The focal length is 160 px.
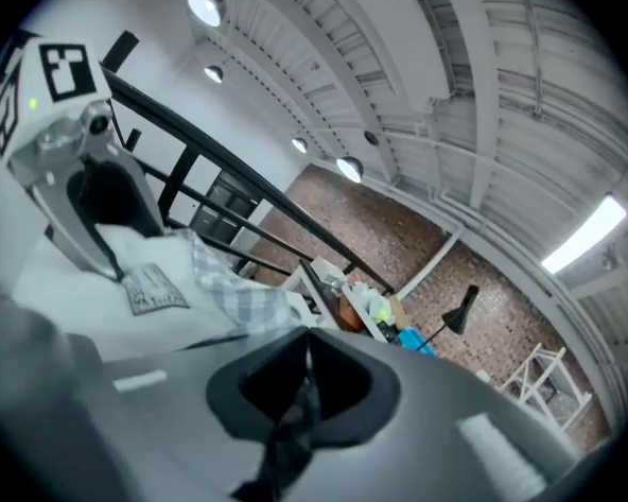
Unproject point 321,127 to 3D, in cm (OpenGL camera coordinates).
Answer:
(22.9, 326.8, -363.2)

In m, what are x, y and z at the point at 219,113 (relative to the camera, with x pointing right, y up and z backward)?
(-2.845, 4.198, -3.477)

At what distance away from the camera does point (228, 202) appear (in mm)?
5688

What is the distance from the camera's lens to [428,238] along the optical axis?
8.221ft

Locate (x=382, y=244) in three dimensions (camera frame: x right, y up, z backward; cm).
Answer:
(135.1, 12.6, -302.6)

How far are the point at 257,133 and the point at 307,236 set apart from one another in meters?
3.848

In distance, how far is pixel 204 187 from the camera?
4.551 metres

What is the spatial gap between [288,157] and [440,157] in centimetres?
499.7

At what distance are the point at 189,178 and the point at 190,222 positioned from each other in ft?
5.397

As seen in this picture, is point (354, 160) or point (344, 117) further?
point (344, 117)

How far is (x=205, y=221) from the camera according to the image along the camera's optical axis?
18.468 feet

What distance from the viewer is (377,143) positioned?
80.86 inches

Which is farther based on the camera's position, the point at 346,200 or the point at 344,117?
the point at 346,200

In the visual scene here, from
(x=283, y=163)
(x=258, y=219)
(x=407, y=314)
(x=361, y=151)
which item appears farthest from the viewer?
(x=258, y=219)

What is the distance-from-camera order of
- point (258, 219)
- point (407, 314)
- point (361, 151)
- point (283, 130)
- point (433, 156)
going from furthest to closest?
point (258, 219), point (283, 130), point (361, 151), point (407, 314), point (433, 156)

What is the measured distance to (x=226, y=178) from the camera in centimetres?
508.2

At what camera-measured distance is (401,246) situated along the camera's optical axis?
2770 millimetres

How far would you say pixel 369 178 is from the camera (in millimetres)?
3597

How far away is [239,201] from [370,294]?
647.3cm

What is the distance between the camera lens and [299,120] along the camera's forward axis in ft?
14.792

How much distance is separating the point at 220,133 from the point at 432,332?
23.193 ft

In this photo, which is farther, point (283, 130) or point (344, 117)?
point (283, 130)

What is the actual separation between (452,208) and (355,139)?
268.2cm
